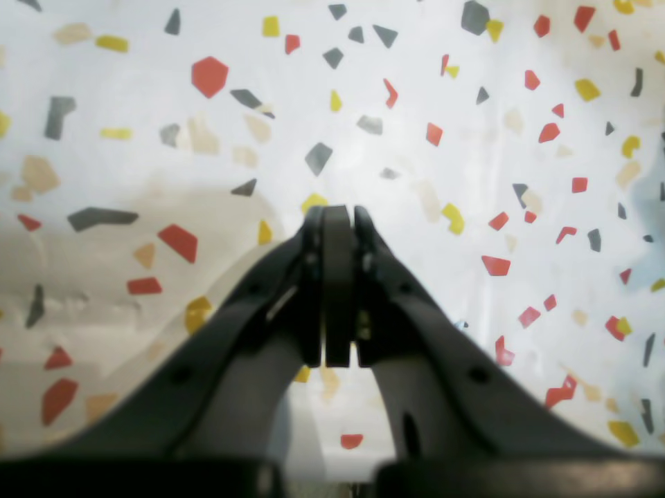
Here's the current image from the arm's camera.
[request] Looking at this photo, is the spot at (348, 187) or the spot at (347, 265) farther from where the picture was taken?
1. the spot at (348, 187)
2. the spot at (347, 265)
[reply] 1
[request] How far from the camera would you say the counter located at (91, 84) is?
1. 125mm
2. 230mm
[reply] 1
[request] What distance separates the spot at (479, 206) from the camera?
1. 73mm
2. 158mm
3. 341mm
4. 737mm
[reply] 2
